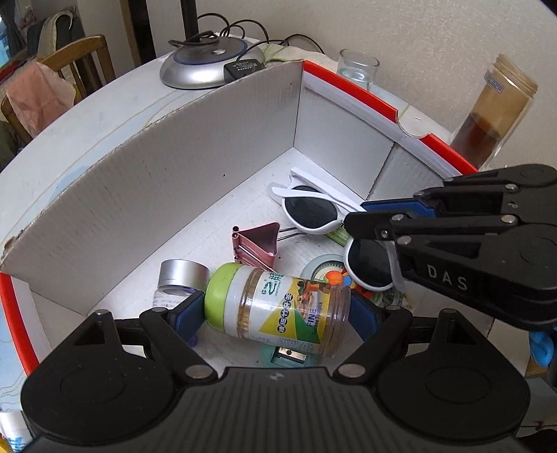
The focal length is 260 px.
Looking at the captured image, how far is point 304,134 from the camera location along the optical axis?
25.6 cm

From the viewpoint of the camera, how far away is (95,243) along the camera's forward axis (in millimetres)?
154

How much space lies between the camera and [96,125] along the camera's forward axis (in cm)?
30.5

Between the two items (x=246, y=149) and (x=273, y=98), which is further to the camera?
(x=246, y=149)

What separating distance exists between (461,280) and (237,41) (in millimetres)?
484

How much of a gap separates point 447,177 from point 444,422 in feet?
0.579

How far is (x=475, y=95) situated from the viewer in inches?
12.23

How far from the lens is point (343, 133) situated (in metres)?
0.215

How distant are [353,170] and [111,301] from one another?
25.5 cm

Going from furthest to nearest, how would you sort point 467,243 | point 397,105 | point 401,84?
1. point 401,84
2. point 397,105
3. point 467,243

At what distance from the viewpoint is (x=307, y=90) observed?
0.685 feet

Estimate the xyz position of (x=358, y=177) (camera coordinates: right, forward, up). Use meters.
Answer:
(0.080, 0.240, 0.053)

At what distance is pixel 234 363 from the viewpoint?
7.03 inches

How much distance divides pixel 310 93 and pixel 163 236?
18.2cm

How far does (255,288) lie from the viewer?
13.3 centimetres

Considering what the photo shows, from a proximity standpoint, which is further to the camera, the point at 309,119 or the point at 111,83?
the point at 111,83

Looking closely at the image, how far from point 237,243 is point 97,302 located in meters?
0.145

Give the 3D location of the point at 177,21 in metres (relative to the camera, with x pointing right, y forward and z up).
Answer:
(-0.321, 0.595, 0.688)

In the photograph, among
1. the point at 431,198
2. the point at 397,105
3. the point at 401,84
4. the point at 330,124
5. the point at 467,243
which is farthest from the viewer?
the point at 401,84

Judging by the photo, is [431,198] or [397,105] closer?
[431,198]

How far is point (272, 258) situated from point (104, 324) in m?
0.117

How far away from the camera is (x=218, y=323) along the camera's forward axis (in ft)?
0.434

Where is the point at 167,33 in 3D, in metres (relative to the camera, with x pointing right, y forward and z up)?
(-0.382, 0.664, 0.703)
